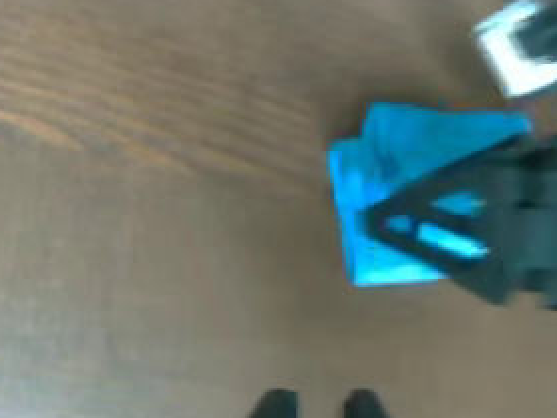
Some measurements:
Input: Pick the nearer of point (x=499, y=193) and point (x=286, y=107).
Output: point (x=499, y=193)
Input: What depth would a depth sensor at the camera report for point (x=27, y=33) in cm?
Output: 43.5
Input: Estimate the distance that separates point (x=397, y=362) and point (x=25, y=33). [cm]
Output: 32.9
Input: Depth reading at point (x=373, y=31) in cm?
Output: 49.9
